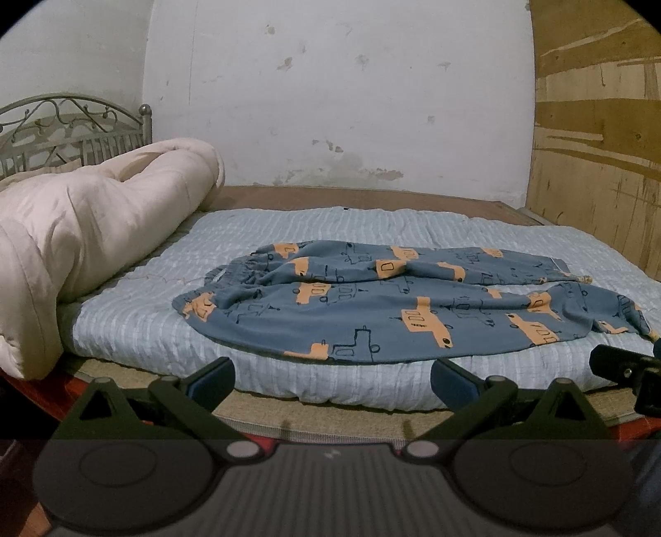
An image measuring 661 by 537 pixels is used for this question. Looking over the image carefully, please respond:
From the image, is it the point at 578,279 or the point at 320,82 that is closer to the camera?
the point at 578,279

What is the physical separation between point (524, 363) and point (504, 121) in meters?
1.60

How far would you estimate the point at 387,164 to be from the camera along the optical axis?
150.3cm

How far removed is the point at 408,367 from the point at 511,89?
5.692ft

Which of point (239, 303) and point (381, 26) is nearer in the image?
point (239, 303)

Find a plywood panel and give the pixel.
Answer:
(599, 145)

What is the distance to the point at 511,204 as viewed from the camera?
149.1cm

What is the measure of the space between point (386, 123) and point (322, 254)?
122.8 centimetres

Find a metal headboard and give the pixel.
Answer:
(74,124)

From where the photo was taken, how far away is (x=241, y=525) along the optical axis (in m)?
0.04

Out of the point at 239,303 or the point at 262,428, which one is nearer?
the point at 262,428

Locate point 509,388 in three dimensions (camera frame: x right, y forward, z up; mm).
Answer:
(56, 83, -33)

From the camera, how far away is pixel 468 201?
1385 millimetres

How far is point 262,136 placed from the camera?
58.88 inches

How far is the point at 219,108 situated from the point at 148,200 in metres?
1.28

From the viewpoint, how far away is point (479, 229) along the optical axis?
665 mm

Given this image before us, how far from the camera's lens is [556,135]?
41.60 inches

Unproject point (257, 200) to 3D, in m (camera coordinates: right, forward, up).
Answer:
(-0.321, 1.237, 0.364)

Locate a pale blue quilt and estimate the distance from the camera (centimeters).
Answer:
[136,331], 28.4 centimeters

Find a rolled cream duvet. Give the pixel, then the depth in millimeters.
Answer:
(83,231), 330 millimeters

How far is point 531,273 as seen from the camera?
1.471 ft
